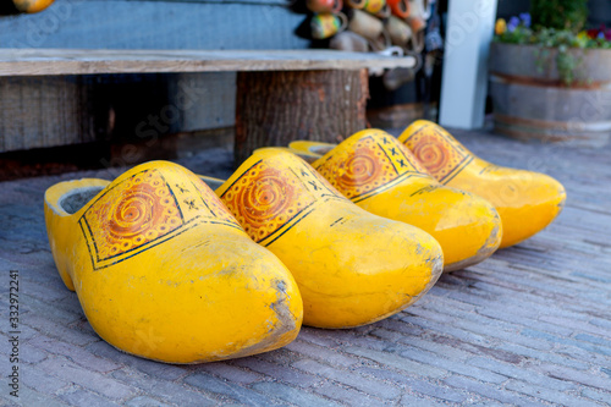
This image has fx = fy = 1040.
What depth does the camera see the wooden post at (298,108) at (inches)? 150.0 in
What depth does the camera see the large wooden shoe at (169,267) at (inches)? 85.2 in
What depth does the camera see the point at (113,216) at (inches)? 90.2 in
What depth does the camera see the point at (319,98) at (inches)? 149.5 in
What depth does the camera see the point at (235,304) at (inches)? 82.1 in
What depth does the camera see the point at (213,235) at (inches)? 88.2 in
